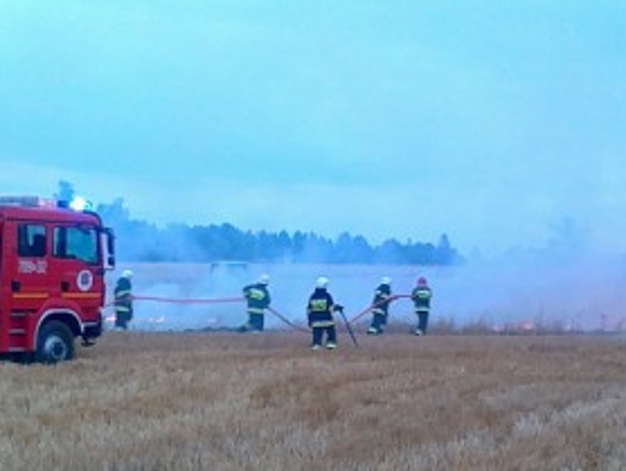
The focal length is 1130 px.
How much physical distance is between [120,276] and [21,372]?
13719 mm

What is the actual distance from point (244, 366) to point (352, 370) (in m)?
1.70

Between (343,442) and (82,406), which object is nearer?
(343,442)

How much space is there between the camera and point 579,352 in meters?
19.8

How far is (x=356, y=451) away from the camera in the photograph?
8911 millimetres

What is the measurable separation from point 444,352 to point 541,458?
11.1 meters

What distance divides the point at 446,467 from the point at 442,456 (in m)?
0.50

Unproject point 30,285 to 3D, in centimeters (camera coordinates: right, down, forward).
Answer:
(-426, 76, 1695)

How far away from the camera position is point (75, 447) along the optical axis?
9003 millimetres

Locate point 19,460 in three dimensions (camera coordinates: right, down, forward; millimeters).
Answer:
(-2217, 1699, 8370)

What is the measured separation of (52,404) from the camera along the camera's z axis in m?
11.8

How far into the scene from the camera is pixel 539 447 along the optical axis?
29.8ft

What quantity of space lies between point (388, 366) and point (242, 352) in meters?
3.56

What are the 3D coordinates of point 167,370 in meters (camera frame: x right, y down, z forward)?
(-2.06, 1.92, 15.83)

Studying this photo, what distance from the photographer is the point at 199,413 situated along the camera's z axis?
11.2 meters

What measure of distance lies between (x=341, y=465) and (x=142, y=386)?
5.83m

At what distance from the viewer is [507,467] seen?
26.6ft

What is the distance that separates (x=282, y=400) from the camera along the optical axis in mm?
12340

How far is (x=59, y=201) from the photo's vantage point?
1799 cm
